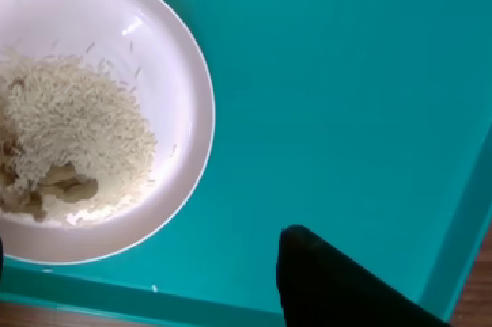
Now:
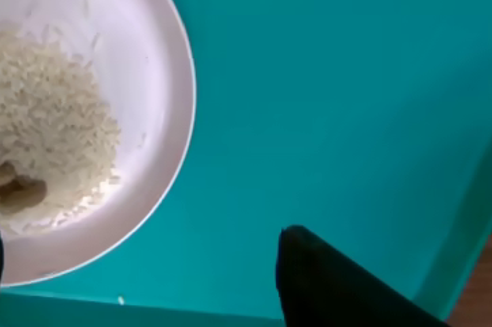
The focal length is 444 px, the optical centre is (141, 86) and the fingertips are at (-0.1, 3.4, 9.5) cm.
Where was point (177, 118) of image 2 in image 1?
[200, 133]
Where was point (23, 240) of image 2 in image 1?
[76, 230]
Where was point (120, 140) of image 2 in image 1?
[156, 149]
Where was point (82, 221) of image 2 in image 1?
[123, 216]
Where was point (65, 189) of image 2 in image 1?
[112, 188]
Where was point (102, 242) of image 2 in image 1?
[137, 233]
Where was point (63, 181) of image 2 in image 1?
[110, 180]
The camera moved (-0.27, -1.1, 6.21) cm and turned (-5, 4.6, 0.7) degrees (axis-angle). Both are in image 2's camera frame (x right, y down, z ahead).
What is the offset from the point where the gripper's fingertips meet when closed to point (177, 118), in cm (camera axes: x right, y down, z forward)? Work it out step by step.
Match in image 1: (200, 133)
Lens distortion: small
Without the rotation = (200, 133) rotated by (5, -4.6, -0.7) degrees = (164, 93)
Parallax in y = 93 − 118 = -25 px
Pixels from centre = 93 − 86 = 7 px
Depth = (focal length × move down − pixels from centre × move ahead) / parallax = (444 × (-1.1) − 7 × 6.21) / (-25) = (-488.4 − 43.47) / (-25) = -531.87 / (-25) = 21.3 cm
Right of the camera = (x − centre x) × depth / focal length = (177 − 141) × 21.3 / 444 = 1.7 cm
Down from the camera = (y − centre y) × depth / focal length = (118 − 86) × 21.3 / 444 = 1.5 cm
Offset = (right, down, depth) − fingertips = (1.7, 1.5, 21.3) − (-0.1, 3.4, 9.5) = (1.8, -1.9, 11.8) cm
If I closed now, would that point be between the fingertips? no
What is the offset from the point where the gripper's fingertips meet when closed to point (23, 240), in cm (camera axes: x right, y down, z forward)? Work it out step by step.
Match in image 1: (76, 230)
Lens distortion: small
Without the rotation = (76, 230) rotated by (5, -4.6, -0.7) degrees = (43, 191)
Parallax in y = 191 − 240 = -49 px
Pixels from centre = 191 − 86 = 105 px
Depth = (focal length × move down − pixels from centre × move ahead) / parallax = (444 × (-1.1) − 105 × 6.21) / (-49) = (-488.4 − 652.05) / (-49) = -1140.45 / (-49) = 23.3 cm
Right of the camera = (x − centre x) × depth / focal length = (23 − 141) × 23.3 / 444 = -6.2 cm
Down from the camera = (y − centre y) × depth / focal length = (240 − 86) × 23.3 / 444 = 8.1 cm
Offset = (right, down, depth) − fingertips = (-6.2, 8.1, 23.3) − (-0.1, 3.4, 9.5) = (-6.1, 4.7, 13.8) cm
If I closed now, would that point be between the fingertips? no
